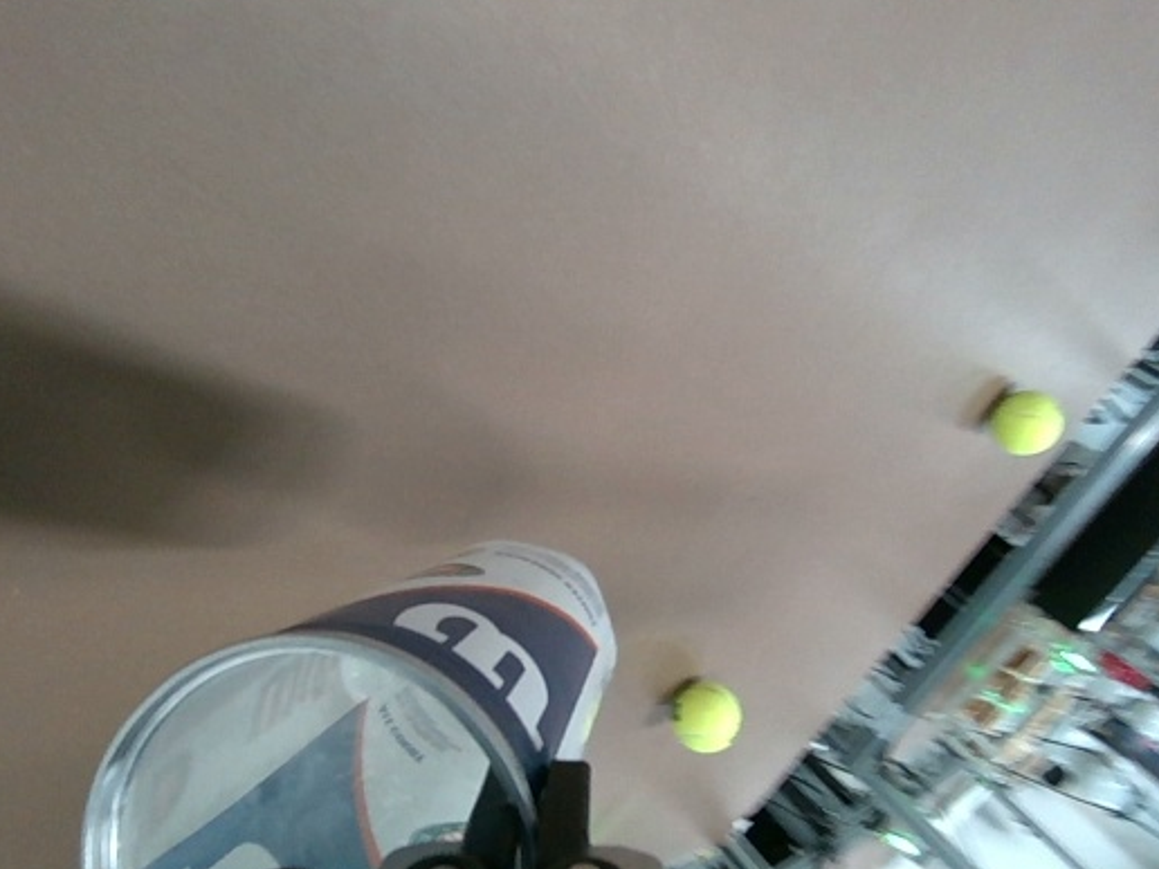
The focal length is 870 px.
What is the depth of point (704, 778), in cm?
112.1
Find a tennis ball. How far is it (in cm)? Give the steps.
Location: (706, 708)
Edges: (707, 679), (707, 753)
Size in the image = 753 − 679 = 74 px
Physical size ≈ 7.1 cm
Distance = focal length × physical size ÷ size in the image = 870 × 7.1 ÷ 74 = 83.5 cm
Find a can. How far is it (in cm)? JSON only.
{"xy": [331, 742], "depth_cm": 19.2}
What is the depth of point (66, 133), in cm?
24.3
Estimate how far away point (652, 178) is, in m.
0.397
